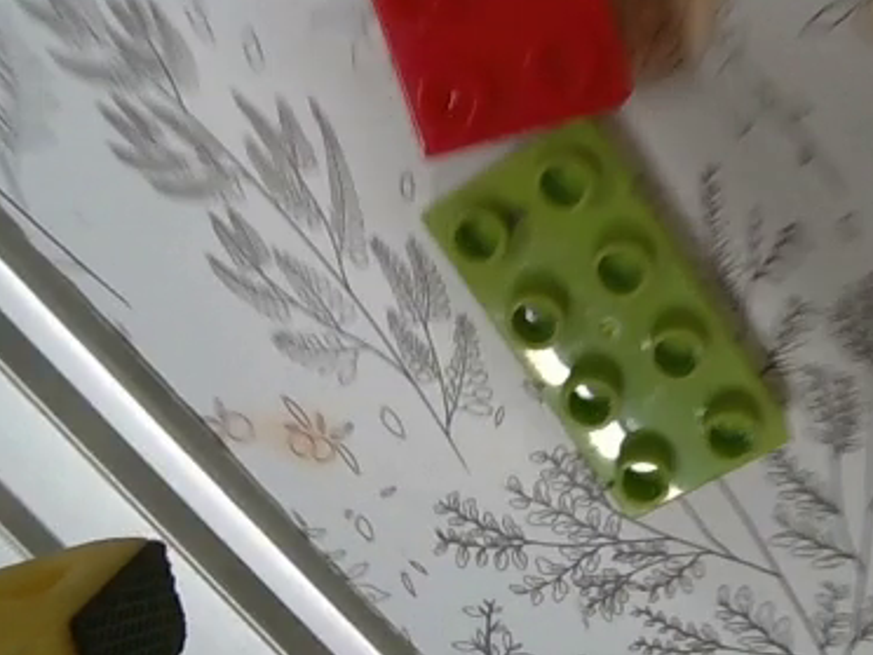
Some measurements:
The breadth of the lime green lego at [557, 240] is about 0.032 meters.
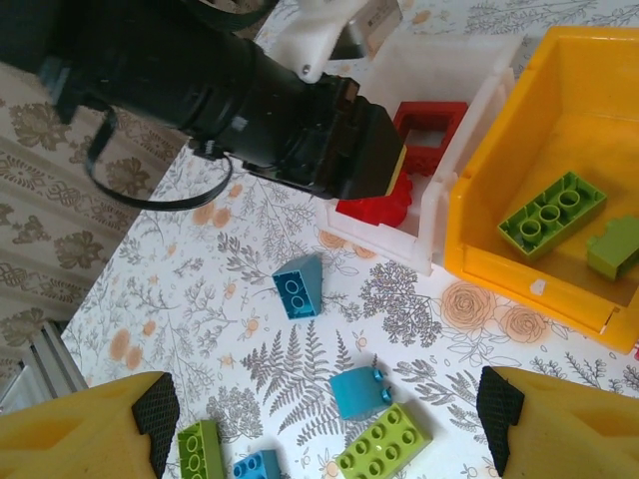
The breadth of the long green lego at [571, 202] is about 0.035 meters.
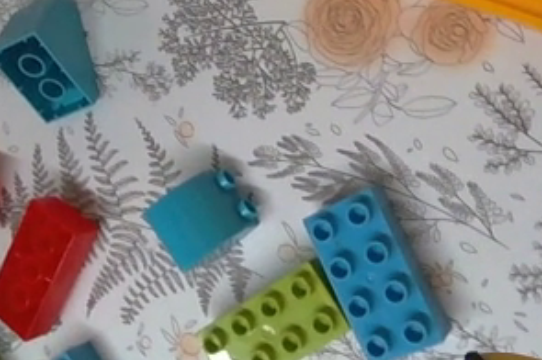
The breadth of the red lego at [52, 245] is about 0.036 meters.
